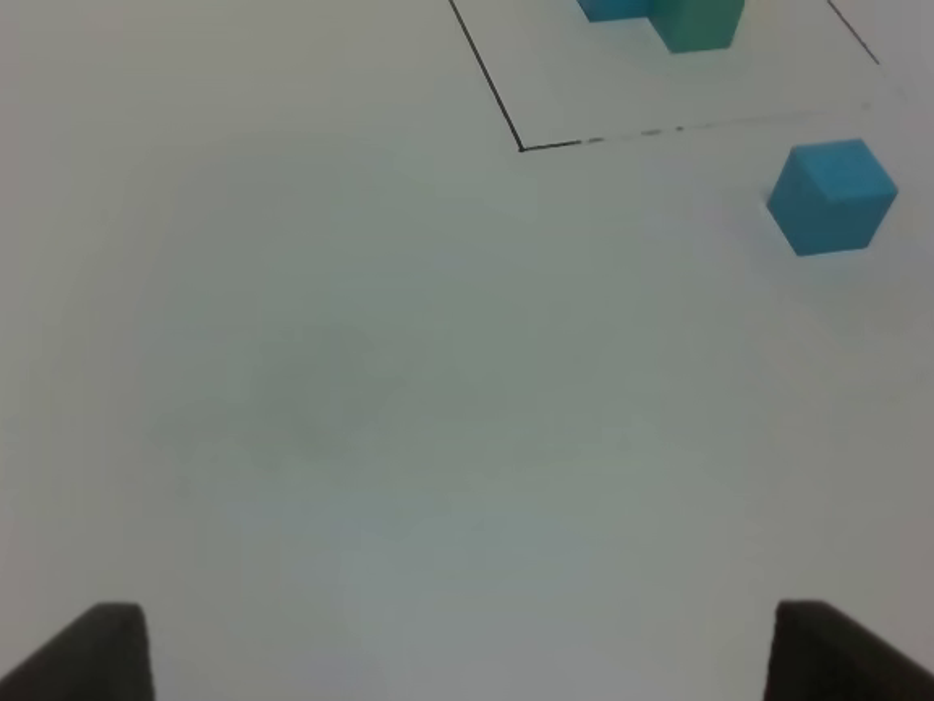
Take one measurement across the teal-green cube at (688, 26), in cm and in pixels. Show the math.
True size ≈ 4.8 cm
Edge pixels: (654, 26), (737, 26)
Size in pixels = 737 − 654 = 83 px
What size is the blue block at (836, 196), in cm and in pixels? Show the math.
True size ≈ 6.1 cm
Edge pixels: (768, 205), (896, 189)
Size in pixels = √((896 − 768)² + (205 − 189)²) = 129 px
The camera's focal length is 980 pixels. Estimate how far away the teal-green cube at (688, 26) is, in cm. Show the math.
Depth = focal length × true size ÷ size in pixels = 980 × 4.8 ÷ 83 = 56.7 cm
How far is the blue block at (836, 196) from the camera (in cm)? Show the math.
Depth = focal length × true size ÷ size in pixels = 980 × 6.1 ÷ 129 = 46.3 cm
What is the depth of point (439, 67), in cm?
57.0
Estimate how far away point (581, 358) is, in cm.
44.1
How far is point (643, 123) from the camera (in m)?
0.550
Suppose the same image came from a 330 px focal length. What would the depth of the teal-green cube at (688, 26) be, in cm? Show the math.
Depth = focal length × true size ÷ size in pixels = 330 × 4.8 ÷ 83 = 19.1 cm
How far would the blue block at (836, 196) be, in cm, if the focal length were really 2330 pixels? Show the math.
Depth = focal length × true size ÷ size in pixels = 2330 × 6.1 ÷ 129 = 110.2 cm
